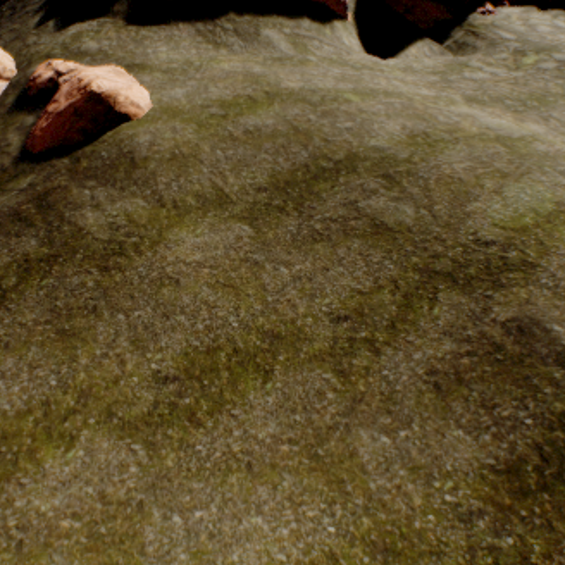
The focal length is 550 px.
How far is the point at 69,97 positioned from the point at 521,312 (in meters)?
10.8

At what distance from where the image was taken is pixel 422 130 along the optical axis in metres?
13.0

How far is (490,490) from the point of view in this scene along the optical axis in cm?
755

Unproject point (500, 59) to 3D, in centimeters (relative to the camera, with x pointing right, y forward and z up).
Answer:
(765, 2015, 805)

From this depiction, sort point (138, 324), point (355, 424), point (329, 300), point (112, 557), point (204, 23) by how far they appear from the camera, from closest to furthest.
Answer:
point (112, 557) < point (355, 424) < point (138, 324) < point (329, 300) < point (204, 23)

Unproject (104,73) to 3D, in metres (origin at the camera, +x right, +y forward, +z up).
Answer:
(-4.80, 13.89, 5.62)

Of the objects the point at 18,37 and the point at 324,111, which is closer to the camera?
the point at 324,111

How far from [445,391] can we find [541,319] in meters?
1.89

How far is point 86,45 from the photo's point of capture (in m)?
16.2

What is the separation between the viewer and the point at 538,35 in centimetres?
2222

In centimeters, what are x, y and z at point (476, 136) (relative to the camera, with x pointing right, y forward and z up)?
(431, 1289, 336)

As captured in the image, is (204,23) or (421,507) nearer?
(421,507)

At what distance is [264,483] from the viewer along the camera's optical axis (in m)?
7.51

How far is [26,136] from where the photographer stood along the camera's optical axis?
13.0 m

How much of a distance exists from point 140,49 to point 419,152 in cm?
950

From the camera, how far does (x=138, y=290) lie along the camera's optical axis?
950 centimetres

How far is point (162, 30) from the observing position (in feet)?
55.8

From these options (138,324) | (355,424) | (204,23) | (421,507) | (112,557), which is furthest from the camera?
(204,23)

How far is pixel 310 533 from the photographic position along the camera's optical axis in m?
7.11

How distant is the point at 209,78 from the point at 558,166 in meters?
8.80

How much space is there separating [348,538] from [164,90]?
11411 mm

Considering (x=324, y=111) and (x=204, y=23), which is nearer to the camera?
(x=324, y=111)

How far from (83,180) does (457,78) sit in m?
12.8
